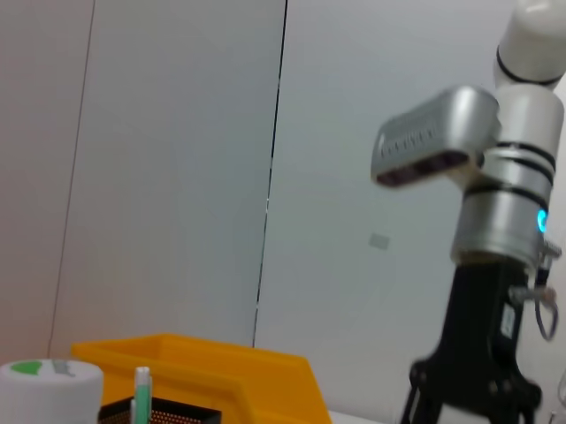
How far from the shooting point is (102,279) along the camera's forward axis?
1.981 ft

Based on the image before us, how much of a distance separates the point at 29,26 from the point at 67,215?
186mm

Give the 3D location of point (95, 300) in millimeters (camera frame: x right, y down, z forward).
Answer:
(-199, 96, 597)

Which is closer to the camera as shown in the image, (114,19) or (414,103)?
(114,19)

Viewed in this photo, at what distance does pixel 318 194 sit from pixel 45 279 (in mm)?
457

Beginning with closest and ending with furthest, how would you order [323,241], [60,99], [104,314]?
[60,99] → [104,314] → [323,241]

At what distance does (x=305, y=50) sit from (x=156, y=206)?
0.41m

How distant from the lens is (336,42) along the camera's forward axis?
2.931 ft

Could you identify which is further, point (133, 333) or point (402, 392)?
point (402, 392)

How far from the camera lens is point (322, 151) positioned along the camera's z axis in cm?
88.0

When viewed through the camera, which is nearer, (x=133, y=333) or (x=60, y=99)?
(x=60, y=99)

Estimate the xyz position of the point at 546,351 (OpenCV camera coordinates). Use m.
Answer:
(0.571, 0.291, 1.151)

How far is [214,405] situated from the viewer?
17.26 inches

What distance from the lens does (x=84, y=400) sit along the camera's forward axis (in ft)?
0.52

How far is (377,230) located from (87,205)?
1.425ft

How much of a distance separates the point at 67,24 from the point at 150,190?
20.6cm

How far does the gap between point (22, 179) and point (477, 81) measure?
2.051 feet

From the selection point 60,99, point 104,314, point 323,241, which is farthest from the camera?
point 323,241

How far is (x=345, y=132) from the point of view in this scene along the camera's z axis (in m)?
0.87

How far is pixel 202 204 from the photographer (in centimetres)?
75.5

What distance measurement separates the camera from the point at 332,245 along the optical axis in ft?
2.80

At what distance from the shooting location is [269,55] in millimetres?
902

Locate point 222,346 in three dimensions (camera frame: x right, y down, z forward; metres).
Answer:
(-0.059, 0.143, 0.580)
